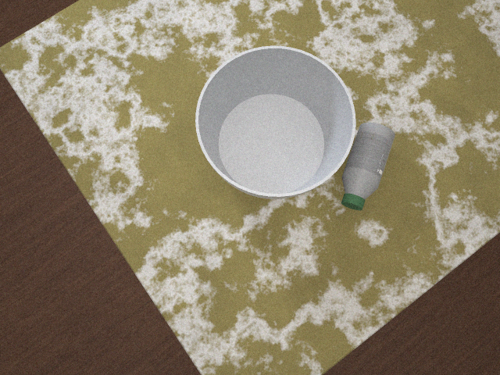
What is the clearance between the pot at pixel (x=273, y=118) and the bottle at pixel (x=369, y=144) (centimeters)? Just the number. 2.2
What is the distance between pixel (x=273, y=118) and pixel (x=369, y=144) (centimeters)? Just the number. 14.7
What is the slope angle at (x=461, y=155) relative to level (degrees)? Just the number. 0
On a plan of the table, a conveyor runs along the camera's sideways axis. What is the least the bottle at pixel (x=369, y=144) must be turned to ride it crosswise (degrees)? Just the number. 20
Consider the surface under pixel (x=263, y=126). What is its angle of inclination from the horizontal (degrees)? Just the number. 0
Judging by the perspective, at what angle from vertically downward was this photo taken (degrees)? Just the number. 13
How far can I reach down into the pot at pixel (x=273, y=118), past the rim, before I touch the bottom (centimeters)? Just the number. 9.8
